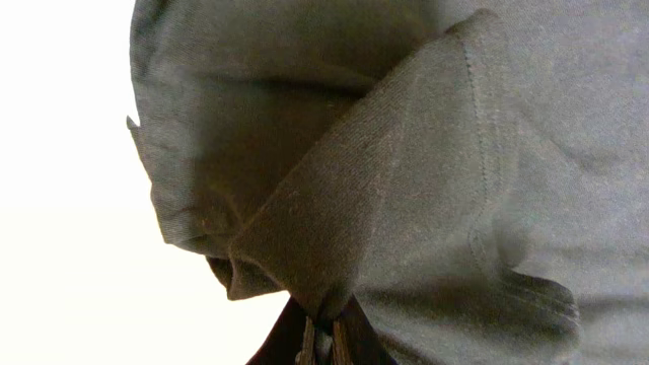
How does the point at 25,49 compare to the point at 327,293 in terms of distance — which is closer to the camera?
the point at 327,293

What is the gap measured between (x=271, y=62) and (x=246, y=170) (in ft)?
0.148

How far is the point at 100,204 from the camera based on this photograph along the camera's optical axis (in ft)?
0.489

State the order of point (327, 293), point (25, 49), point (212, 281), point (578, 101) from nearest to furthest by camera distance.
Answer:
point (327, 293) < point (25, 49) < point (578, 101) < point (212, 281)

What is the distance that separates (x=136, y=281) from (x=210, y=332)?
50 millimetres

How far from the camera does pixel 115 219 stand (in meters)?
0.153

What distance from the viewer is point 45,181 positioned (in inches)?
5.59

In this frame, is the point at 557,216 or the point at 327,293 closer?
the point at 327,293

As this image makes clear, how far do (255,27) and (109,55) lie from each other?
0.191ft

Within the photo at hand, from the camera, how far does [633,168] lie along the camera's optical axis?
0.511 ft

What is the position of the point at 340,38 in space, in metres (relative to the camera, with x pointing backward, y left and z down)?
(-0.130, -0.007, -0.057)

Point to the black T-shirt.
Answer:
[406, 193]

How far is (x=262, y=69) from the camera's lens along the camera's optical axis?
129 millimetres

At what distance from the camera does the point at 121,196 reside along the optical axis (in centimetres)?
14.9

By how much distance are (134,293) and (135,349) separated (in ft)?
0.128

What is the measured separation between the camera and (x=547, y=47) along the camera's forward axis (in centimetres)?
13.5

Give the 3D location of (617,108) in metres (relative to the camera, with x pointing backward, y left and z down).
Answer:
(-0.146, -0.133, -0.032)

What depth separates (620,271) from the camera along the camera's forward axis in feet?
0.595
